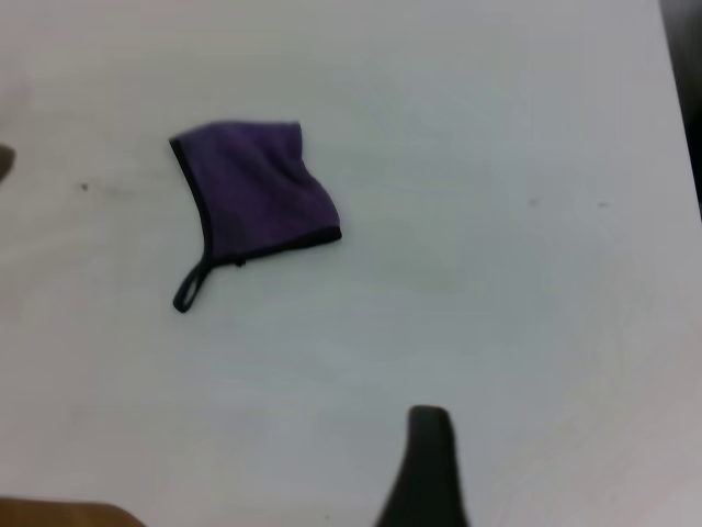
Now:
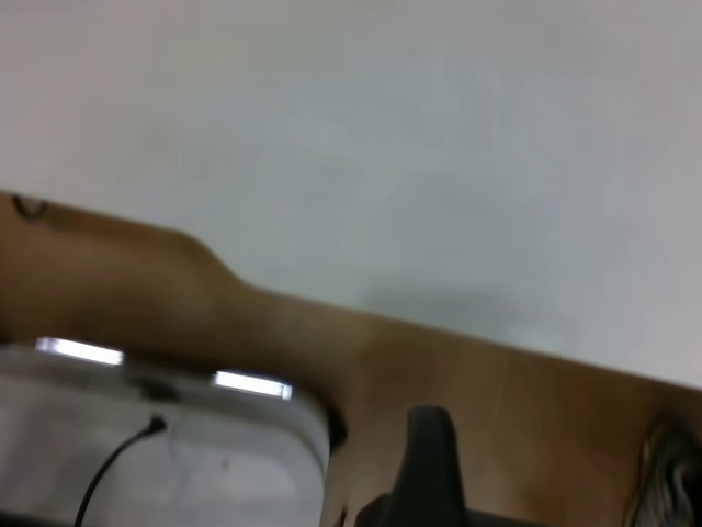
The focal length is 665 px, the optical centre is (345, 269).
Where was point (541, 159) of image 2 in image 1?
[433, 380]
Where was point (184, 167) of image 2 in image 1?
[106, 436]
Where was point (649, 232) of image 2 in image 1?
[542, 431]
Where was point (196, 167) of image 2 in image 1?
[117, 434]
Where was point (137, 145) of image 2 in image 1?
[60, 422]
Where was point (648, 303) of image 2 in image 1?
[559, 499]
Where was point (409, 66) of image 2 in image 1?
[305, 317]
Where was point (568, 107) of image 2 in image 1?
[445, 333]
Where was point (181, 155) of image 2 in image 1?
[102, 425]
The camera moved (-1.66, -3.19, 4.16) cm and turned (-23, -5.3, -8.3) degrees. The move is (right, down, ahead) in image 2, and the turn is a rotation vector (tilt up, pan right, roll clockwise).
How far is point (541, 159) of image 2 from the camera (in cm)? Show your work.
Match in image 1: (433, 380)
Lens distortion: small
Without the rotation = (433, 380) rotated by (23, 5.3, 8.3) degrees = (501, 126)
Disparity in x = 501 − 541 = -40 px
Pixels from centre = 501 − 345 = 156 px
Depth = (focal length × move right − pixels from centre × move ahead) / disparity = (665 × (-1.66) − 156 × 4.16) / (-40) = (-1103.9 − 648.96) / (-40) = -1752.86 / (-40) = 43.8 cm
